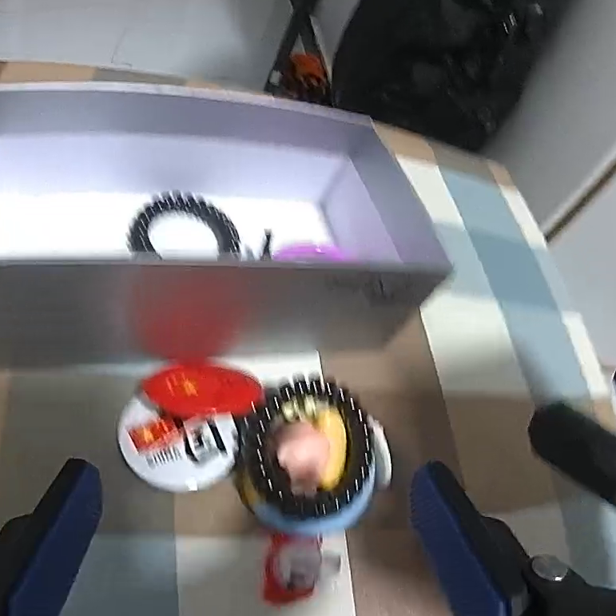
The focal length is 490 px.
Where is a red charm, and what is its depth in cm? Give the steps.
Location: (185, 391)
Edge pixels: (144, 393), (262, 389)
Apparent size = √((262 - 144)² + (393 - 389)²) = 118 px
True size ≈ 4.2 cm
Depth = focal length × true size / apparent size = 490 × 4.2 / 118 = 17.4 cm
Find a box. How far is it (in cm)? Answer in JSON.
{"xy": [39, 279], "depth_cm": 13.1}
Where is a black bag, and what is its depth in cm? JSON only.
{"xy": [447, 29], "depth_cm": 40.2}
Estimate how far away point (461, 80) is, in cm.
43.7
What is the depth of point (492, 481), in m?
0.204
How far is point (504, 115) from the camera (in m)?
0.472
